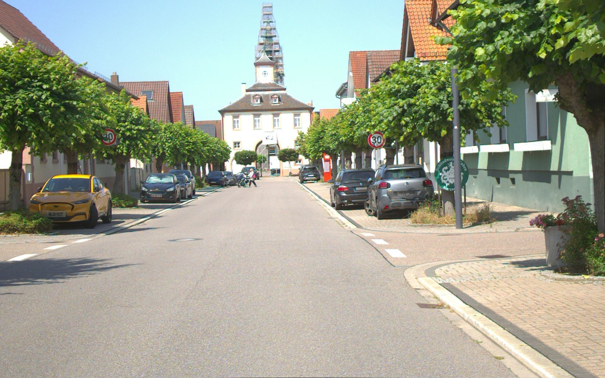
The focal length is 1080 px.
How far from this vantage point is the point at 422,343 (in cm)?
966

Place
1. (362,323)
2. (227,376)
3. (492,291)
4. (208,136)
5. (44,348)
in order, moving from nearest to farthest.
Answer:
(227,376) → (44,348) → (362,323) → (492,291) → (208,136)

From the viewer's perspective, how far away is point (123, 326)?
10.6 metres

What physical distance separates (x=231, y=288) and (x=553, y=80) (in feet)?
15.9

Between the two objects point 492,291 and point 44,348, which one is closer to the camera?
point 44,348

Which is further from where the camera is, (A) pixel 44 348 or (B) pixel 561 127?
(B) pixel 561 127

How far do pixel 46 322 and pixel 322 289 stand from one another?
3.95 m

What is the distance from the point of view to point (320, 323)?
1086 cm

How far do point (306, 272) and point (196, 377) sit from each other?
7.99 m

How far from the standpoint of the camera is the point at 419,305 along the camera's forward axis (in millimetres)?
12670

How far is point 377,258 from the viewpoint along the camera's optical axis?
60.0 feet

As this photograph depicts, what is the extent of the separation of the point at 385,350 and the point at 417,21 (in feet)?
163

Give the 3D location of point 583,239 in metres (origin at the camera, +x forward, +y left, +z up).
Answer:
(14.45, -3.79, -0.72)

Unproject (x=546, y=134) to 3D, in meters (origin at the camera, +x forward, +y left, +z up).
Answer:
(32.49, -7.39, 1.50)

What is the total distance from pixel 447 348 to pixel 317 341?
1.16 meters

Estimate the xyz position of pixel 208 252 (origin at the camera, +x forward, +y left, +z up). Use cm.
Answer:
(1967, 168, -122)

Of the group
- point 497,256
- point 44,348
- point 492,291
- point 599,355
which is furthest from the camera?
point 497,256

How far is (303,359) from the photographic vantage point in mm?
8731

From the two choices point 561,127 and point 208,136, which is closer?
point 561,127

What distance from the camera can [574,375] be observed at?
7933 millimetres

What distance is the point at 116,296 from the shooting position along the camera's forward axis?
1334 centimetres

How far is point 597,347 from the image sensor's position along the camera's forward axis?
356 inches

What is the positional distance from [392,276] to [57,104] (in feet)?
48.5
